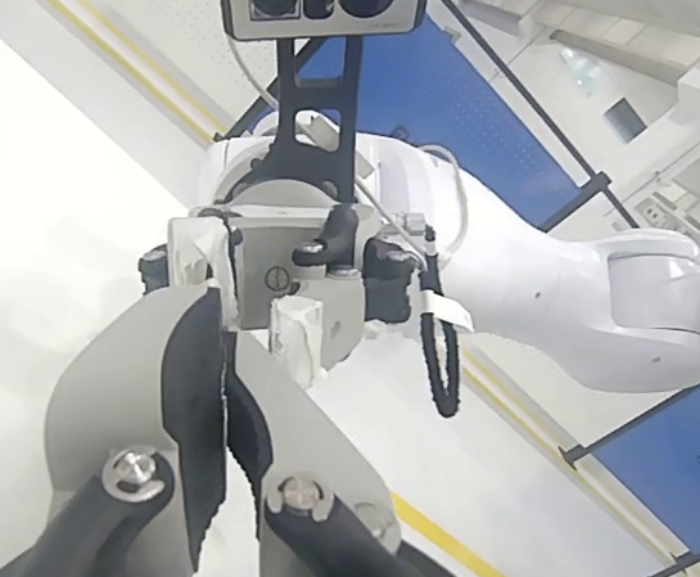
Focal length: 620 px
Operator: For pixel (71, 127) and pixel (492, 566), which is farther from the camera?
a. pixel (71, 127)
b. pixel (492, 566)
Robot: b
Operator: For pixel (430, 517) and pixel (375, 32), which is farther from the camera?
a. pixel (375, 32)
b. pixel (430, 517)
Robot: b
Operator: For pixel (341, 338) and pixel (311, 215), which is farther from the camera?
a. pixel (341, 338)
b. pixel (311, 215)
Robot: b
Operator: Tell me the distance between the camera and pixel (605, 495).
a. 436 centimeters
b. 1698 centimeters
c. 686 centimeters
d. 1079 centimeters
Robot: a
Operator: Find the distance between pixel (311, 215) and pixel (430, 517).
a. 558 centimeters
b. 348 centimeters
c. 136 centimeters
d. 217 centimeters
Robot: d
